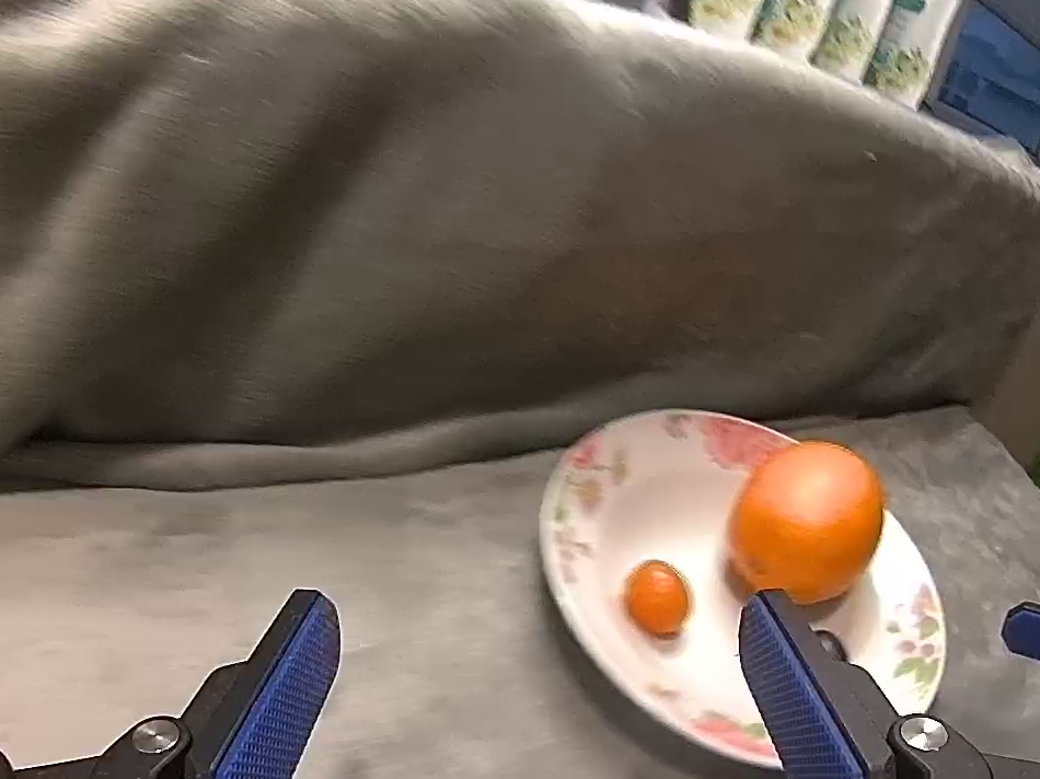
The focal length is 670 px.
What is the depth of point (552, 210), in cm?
23.1
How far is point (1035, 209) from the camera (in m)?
0.342
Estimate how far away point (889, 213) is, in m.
0.302
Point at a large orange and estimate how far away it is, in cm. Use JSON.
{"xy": [805, 522], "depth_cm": 23.5}
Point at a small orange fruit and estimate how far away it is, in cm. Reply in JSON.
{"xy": [659, 601], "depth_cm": 23.6}
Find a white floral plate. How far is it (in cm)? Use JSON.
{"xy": [647, 487], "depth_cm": 28.8}
